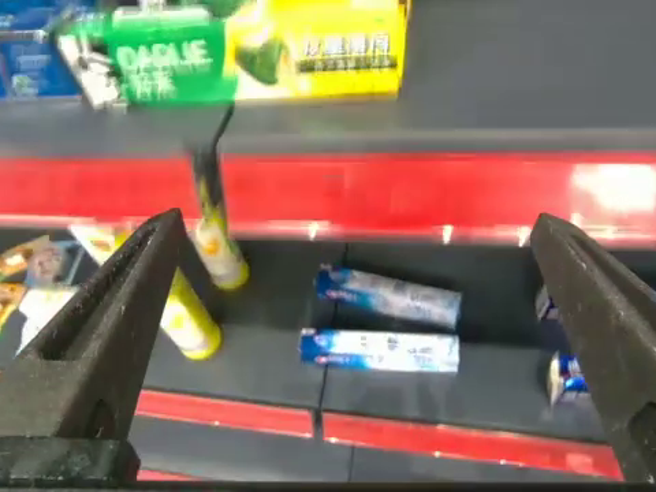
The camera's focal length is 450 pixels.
<question>Measure the spot at (606, 111) to the spot at (379, 249), straight line. Give it in cm. Answer in JSON.</question>
<answer>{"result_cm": 51.2}</answer>
<question>What is the depth value of the spot at (629, 298) (cm)? Answer in JSON.</question>
<answer>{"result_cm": 9.3}</answer>
<question>Measure the straight-line distance from the spot at (125, 118) to the spot at (629, 298). Give it in cm. Answer in JSON.</question>
<answer>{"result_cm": 29.4}</answer>
<question>depth from camera for the spot at (606, 111)
Give it in cm. Answer in JSON.</question>
<answer>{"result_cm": 21.1}</answer>
<question>Distance from camera to the spot at (379, 249) minus distance to the spot at (450, 51): what is it (cm)? Answer in JSON.</question>
<answer>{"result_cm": 44.4}</answer>
<question>What distance is the spot at (125, 118) from the camera at (cm)? Answer in JSON.</question>
<answer>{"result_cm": 29.0}</answer>
